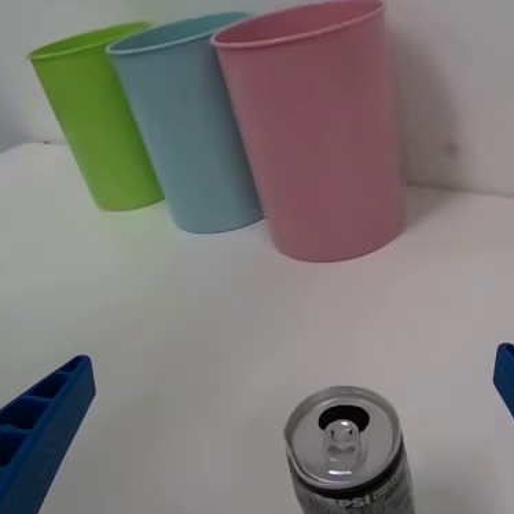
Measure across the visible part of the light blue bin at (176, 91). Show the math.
Physical size ≈ 26.6 cm
Edges: (174, 22), (213, 231)
Size in pixels = √((213 - 174)² + (231 - 22)²) = 213 px
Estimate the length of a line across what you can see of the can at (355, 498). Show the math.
Physical size ≈ 5.0 cm
Edges: (302, 510), (411, 487)
Size in pixels = √((411 - 302)² + (510 - 487)²) = 111 px
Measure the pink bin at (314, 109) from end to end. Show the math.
Physical size ≈ 26.3 cm
Edges: (294, 9), (356, 255)
Size in pixels = √((356 - 294)² + (255 - 9)²) = 254 px
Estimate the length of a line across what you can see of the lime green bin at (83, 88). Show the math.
Physical size ≈ 26.4 cm
Edges: (86, 34), (128, 209)
Size in pixels = √((128 - 86)² + (209 - 34)²) = 180 px
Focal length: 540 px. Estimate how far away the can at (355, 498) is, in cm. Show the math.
Depth = focal length × physical size / size in pixels = 540 × 5.0 / 111 = 24.3 cm
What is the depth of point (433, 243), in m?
0.53
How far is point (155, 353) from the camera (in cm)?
46.7
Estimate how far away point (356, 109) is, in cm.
46.6
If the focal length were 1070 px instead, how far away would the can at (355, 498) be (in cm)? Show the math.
Depth = focal length × physical size / size in pixels = 1070 × 5.0 / 111 = 48.2 cm
